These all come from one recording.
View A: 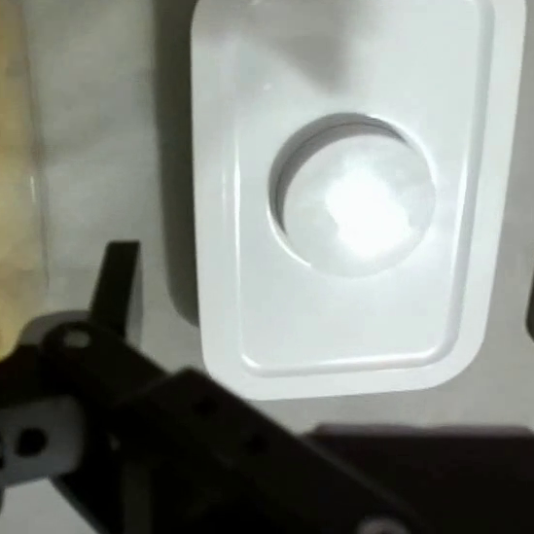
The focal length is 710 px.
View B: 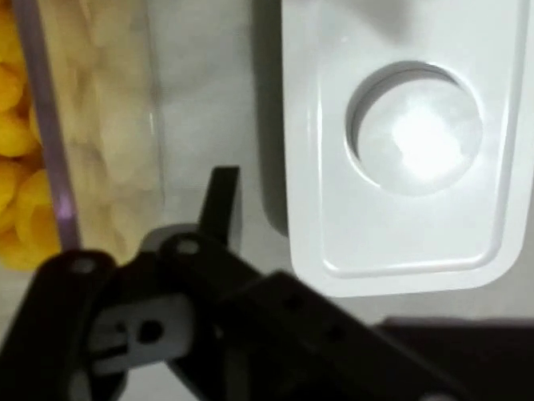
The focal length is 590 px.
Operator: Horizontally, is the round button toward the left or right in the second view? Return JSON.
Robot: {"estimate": "right"}
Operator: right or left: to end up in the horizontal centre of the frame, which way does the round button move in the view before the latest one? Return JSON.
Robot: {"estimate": "left"}
